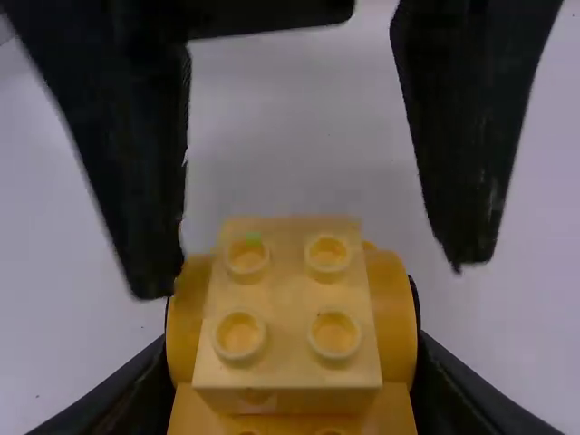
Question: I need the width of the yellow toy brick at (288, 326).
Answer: ~3.3cm

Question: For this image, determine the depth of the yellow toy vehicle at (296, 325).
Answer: ~6.8cm

